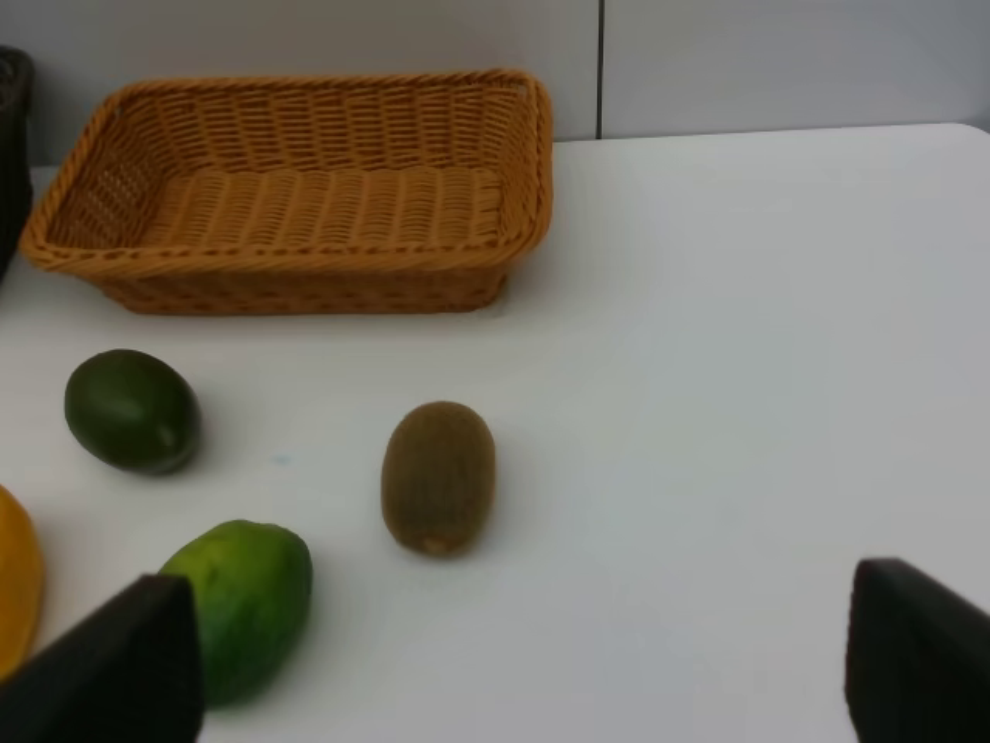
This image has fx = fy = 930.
Prompt: how long the brown kiwi at (438, 471) is, in cm? Format: JSON
Response: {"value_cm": 7.4}

Prompt: With the gripper opened to 2.8 cm, will the brown kiwi at (438, 471) fit between the fingers? Format: JSON
Response: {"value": false}

Prompt: distance from camera to the green fruit at (249, 571), in cm? Format: JSON
Response: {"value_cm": 37.8}

